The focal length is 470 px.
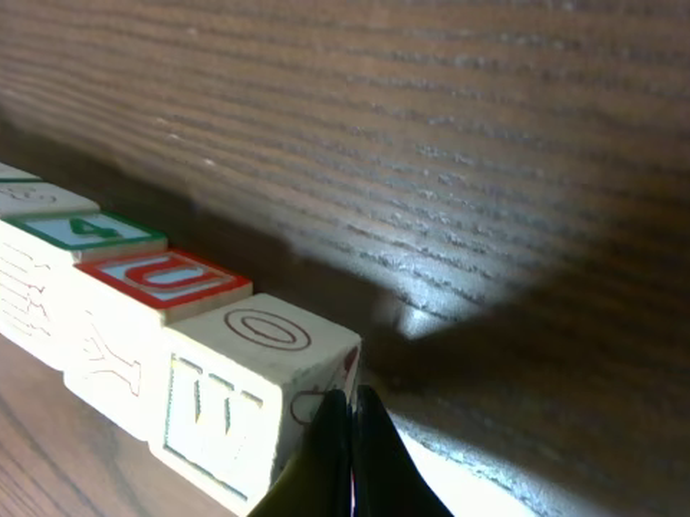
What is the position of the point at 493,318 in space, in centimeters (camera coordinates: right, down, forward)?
(2.8, 1.1, 8.8)

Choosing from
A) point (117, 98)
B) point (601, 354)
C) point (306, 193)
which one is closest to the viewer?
point (601, 354)

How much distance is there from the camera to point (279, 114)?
4.05 inches

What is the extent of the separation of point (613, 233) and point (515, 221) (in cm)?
1.5

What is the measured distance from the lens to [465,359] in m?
0.092

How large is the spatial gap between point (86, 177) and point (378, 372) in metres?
0.104

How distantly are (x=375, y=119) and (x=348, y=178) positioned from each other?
0.013 m

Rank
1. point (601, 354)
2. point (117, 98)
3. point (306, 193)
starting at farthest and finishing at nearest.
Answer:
point (117, 98)
point (306, 193)
point (601, 354)

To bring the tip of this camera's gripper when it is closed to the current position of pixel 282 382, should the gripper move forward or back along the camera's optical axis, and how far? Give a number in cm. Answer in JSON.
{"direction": "back", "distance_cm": 1.8}

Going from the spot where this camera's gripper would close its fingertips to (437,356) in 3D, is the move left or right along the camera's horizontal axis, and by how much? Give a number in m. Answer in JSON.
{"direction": "right", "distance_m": 0.020}

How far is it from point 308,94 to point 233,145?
0.023 meters

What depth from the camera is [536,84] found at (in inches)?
3.07

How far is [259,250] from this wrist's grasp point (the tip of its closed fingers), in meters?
0.045

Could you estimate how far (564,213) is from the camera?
0.079m

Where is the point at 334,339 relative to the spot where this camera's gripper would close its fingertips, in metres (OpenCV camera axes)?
(-0.001, -0.018, 0.001)

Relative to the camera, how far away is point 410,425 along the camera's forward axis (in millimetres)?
100

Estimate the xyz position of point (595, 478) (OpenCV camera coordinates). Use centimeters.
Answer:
(4.5, 4.0, 8.4)

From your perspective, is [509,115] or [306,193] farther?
[306,193]

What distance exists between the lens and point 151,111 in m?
0.121

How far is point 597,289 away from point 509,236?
0.017 metres

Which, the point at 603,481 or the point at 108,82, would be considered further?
the point at 108,82

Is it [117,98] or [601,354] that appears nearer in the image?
[601,354]

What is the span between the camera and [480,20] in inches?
3.18

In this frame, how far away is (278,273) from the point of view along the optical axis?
11.0cm

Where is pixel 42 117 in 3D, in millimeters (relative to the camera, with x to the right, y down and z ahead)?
(-95, -44, 144)

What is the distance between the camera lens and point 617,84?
0.239 feet
